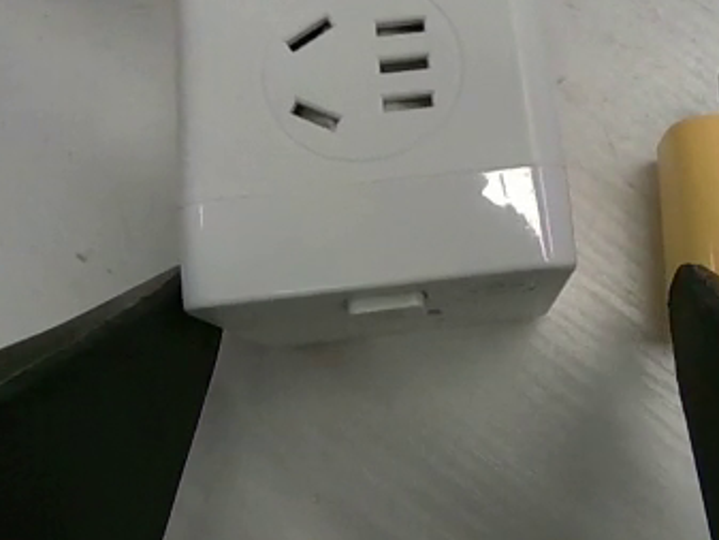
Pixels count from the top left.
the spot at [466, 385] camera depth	17.5 cm
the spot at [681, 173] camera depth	15.5 cm
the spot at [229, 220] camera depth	12.6 cm
